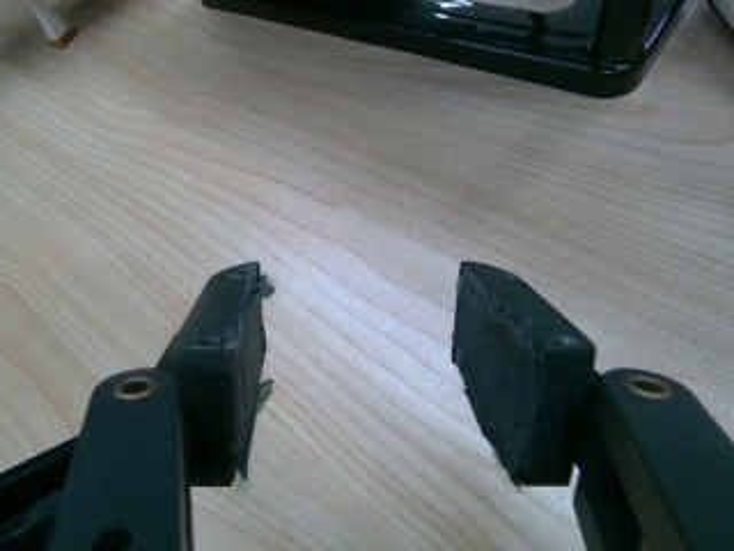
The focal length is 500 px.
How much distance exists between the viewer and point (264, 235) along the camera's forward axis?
215 millimetres

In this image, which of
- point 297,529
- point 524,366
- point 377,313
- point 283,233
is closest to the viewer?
point 524,366

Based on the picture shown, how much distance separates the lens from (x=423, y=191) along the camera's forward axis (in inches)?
8.19

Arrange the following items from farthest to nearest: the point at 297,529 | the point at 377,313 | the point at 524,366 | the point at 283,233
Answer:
the point at 283,233 > the point at 377,313 > the point at 297,529 > the point at 524,366

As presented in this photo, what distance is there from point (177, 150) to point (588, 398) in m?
0.239

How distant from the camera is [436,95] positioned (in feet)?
0.764

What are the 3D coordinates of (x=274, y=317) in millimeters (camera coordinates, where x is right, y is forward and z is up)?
(-37, 194, -17)

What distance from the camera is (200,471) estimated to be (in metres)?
0.074

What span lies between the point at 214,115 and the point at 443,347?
0.178 metres

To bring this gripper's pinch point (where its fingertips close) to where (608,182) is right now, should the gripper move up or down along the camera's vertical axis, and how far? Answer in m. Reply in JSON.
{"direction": "up", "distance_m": 0.041}

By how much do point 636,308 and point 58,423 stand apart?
219 mm

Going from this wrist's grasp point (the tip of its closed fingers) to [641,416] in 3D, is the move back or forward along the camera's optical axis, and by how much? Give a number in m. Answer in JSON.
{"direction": "back", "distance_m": 0.049}

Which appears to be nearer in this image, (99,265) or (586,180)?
(586,180)

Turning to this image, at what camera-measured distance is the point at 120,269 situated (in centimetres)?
22.4

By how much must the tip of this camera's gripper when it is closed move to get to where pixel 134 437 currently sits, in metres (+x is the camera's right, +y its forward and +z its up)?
(-0.026, -0.055, -0.013)

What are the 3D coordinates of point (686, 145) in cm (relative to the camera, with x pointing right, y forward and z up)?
(11.6, 19.3, 4.7)

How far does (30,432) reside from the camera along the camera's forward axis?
0.631 feet

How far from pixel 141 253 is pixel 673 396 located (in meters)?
0.217

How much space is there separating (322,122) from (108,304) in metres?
0.131

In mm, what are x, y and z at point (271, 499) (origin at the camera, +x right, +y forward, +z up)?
(-31, 161, -74)

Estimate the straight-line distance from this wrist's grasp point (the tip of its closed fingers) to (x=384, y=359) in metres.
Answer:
0.069

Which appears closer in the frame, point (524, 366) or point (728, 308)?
point (524, 366)

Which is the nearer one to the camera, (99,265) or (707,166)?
(707,166)

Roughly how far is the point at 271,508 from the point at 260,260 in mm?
97

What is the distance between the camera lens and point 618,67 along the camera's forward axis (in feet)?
0.664

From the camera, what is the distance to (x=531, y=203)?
19.5 centimetres

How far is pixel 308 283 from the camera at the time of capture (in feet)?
0.652
